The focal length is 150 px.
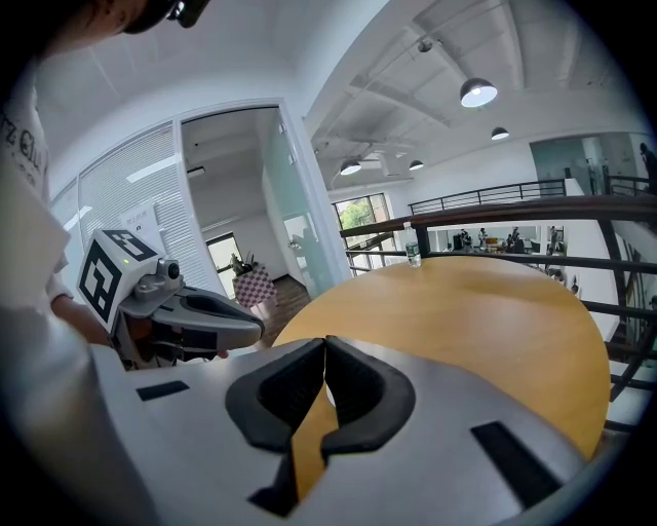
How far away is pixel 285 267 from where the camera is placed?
4374 mm

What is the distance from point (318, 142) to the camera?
3664 millimetres

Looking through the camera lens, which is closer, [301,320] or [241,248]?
[301,320]

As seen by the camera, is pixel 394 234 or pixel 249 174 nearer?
pixel 249 174

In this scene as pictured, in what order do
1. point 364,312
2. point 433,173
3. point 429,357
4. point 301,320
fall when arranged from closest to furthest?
point 429,357, point 364,312, point 301,320, point 433,173

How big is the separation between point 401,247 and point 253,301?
20.979 ft

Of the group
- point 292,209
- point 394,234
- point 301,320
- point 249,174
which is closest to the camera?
point 301,320

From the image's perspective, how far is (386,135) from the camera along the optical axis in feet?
13.71

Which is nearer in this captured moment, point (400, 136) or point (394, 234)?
point (400, 136)

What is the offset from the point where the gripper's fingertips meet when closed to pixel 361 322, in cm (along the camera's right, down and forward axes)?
(11.8, 15.9, 36.4)

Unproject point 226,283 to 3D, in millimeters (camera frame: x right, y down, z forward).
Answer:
(-2544, 663, 3450)

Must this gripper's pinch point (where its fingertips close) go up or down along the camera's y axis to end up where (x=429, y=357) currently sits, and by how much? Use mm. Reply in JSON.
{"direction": "down", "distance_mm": 163}

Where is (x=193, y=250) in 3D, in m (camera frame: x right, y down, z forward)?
(-0.951, -0.046, 0.893)

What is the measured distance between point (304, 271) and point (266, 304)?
132.3cm

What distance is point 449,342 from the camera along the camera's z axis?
10.63 inches

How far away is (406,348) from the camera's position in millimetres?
309

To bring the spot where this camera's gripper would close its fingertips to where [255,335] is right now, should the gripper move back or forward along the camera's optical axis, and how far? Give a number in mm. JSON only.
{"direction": "forward", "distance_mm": 23}

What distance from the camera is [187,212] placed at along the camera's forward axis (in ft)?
2.80

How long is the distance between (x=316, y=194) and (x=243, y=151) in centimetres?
304.0

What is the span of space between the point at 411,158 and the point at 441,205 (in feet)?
7.63

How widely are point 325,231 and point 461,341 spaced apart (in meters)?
1.24

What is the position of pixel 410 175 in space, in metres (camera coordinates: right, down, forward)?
(3.690, -3.643, 5.935)

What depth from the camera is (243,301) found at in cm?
242.7

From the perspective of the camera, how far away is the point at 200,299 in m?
0.14

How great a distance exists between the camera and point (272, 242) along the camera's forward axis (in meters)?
4.16

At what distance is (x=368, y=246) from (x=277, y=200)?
14.061ft

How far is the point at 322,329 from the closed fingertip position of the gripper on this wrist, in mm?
439
